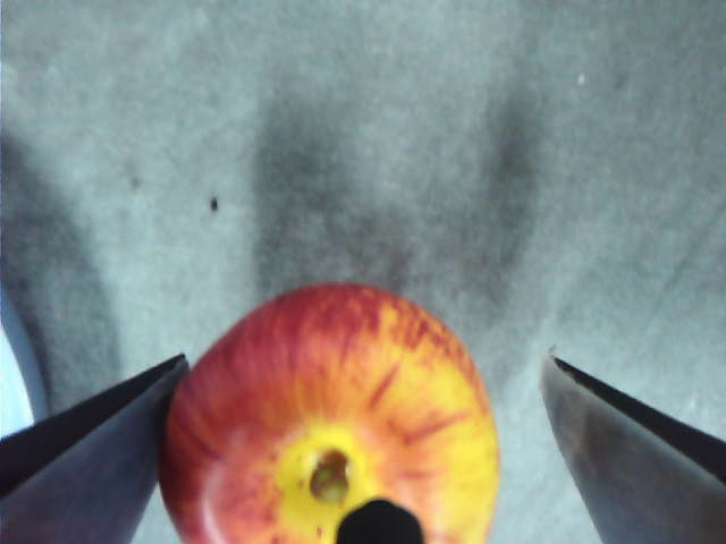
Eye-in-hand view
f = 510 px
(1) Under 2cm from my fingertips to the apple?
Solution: No.
